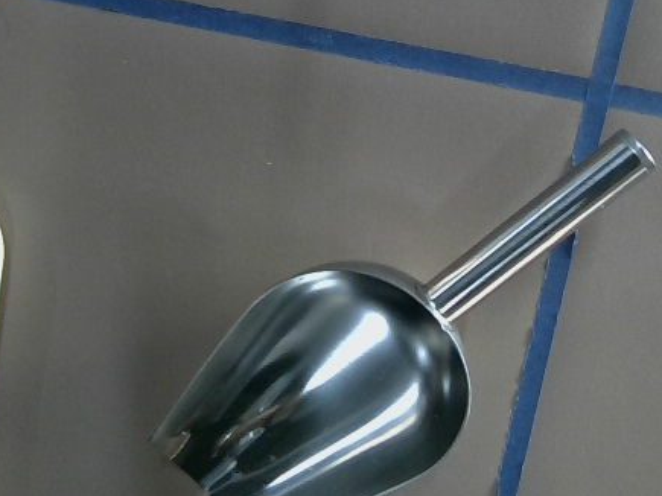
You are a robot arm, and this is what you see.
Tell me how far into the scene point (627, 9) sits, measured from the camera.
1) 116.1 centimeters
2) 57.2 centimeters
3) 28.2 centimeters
3
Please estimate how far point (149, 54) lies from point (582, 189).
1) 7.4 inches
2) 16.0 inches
1
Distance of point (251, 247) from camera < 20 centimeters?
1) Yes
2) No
2
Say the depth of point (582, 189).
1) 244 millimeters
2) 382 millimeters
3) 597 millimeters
1
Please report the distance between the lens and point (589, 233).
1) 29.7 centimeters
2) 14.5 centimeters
1
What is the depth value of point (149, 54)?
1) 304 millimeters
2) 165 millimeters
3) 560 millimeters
1
